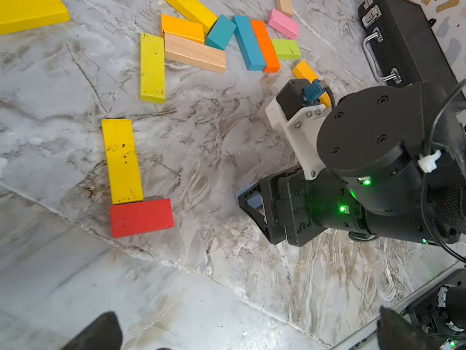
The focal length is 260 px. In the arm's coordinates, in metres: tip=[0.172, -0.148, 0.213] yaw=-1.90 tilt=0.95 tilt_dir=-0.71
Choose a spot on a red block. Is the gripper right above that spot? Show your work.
Red block: pixel (141, 217)
Spot straight below the gripper: (155, 302)
Offset right in the image ≈ -0.026 m
Offset up in the image ≈ 0.075 m
Image right, in the arm's axes = (cos(yaw), sin(yaw)) = (cos(-1.90), sin(-1.90)) = (-0.323, -0.946)
Image up, in the arm's axes = (-sin(yaw), cos(yaw)) = (0.946, -0.323)
Move = offset right × image right + offset up × image up = -0.026 × (-0.323, -0.946) + 0.075 × (0.946, -0.323) = (0.079, 0.000) m
Target = tip + move = (0.172, -0.148) + (0.079, 0.000) = (0.251, -0.148) m
Distance to move = √(0.079² + 0.000²) = 0.079 m
Lined up (within 0.02 m)? 0.079 ≥ 0.02, so no
